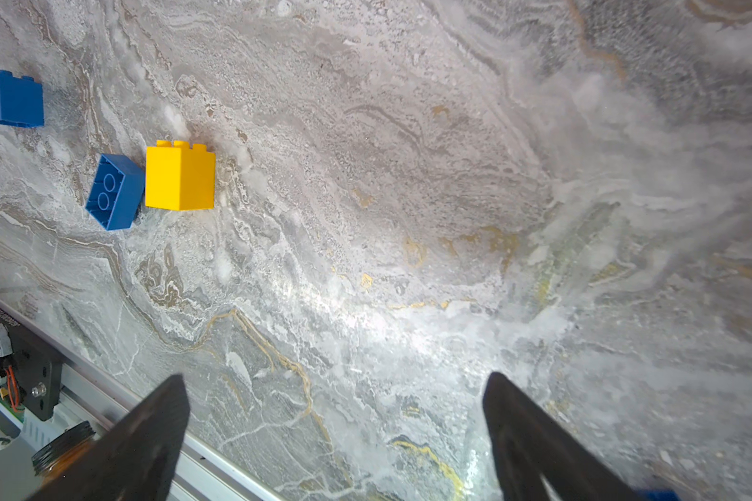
[request] From the camera's view, would pushing the blue lego at pixel x=13, y=95 on its right side make it slide toward the yellow brick at pixel x=180, y=171?
A. no
B. yes
[reply] A
[request] Which direction, left or right in the image, do you nudge the yellow brick at pixel x=180, y=171 to move it farther from the blue lego at pixel x=13, y=95?
A. right
B. left
[reply] A
